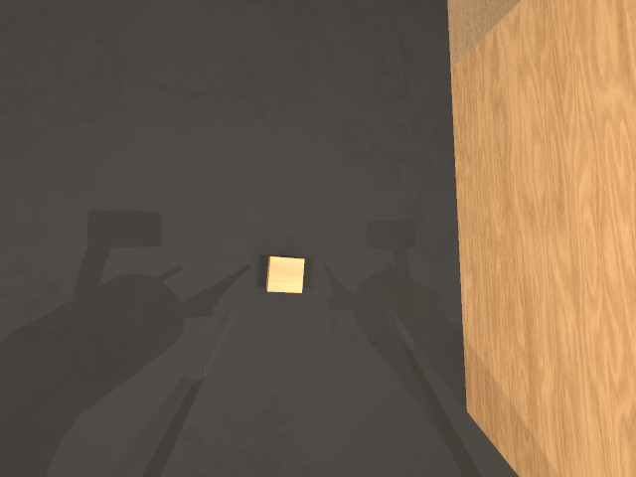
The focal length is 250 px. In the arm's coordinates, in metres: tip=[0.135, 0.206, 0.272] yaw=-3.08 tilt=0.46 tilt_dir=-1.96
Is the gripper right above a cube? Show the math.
Cube: at (285, 274)
Where the gripper would land: (277, 282)
Offset right in the picture ≈ 0.010 m
Offset up in the picture ≈ 0.008 m
Picture right, in the arm's axes = (cos(yaw), sin(yaw)) = (cos(-3.08), sin(-3.08)) = (-0.998, -0.062)
Picture up, in the arm's axes = (-sin(yaw), cos(yaw)) = (0.062, -0.998)
Move = offset right × picture right + offset up × picture up = 0.010 × (-0.998, -0.062) + 0.008 × (0.062, -0.998) = (-0.009, -0.009) m
New position = tip + move = (0.135, 0.206) + (-0.009, -0.009) = (0.126, 0.197) m
Length of the move = √((-0.009)² + (-0.009)²) = 0.013 m
Lined up (within 0.02 m)? 0.013 < 0.02, so yes
